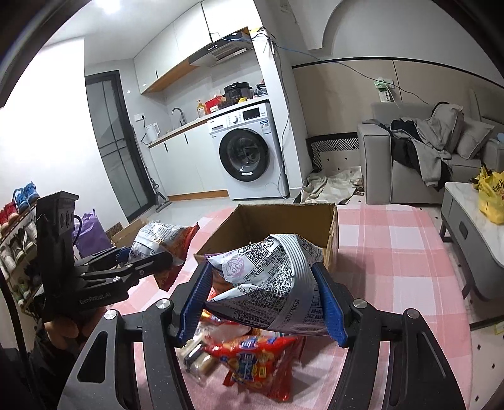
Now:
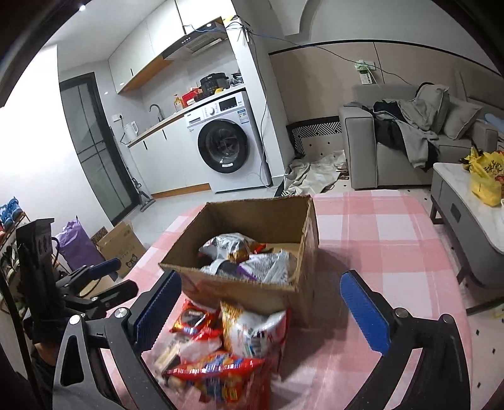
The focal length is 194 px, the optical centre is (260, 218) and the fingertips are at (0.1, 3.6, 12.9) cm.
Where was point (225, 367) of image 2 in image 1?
[260, 344]
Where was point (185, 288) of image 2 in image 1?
[216, 280]
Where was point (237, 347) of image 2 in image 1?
[266, 331]
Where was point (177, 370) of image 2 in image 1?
[213, 347]
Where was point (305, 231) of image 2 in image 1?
[332, 233]
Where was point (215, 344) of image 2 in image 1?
[244, 329]
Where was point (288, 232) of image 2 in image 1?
[316, 234]
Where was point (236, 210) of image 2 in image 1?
[266, 213]
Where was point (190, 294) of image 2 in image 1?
[219, 286]
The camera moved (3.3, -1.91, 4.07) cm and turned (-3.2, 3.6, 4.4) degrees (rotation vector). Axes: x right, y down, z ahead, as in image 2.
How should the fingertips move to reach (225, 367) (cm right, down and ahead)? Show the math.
Match in image 1: (260, 344)
Lens distortion: too large to triangulate
Depth by eye ≈ 14.7 cm
Right of the camera ≈ -3.5 cm
Down from the camera ≈ 14.6 cm
Offset = (right, down, depth) - fingertips = (-3.5, 14.6, 14.7) - (0.1, 3.6, 12.9) = (-3.6, 11.0, 1.8) cm
Between the fingers? no
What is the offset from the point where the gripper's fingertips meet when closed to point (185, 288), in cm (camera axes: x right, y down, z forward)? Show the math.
Match in image 1: (216, 280)
Lens distortion: too large to triangulate
Depth by eye ≈ 29.2 cm
Right of the camera ≈ -12.6 cm
Down from the camera ≈ 11.7 cm
Offset = (right, down, depth) - fingertips = (-12.6, 11.7, 29.2) - (0.1, 3.6, 12.9) = (-12.7, 8.1, 16.3) cm
Between the fingers? no
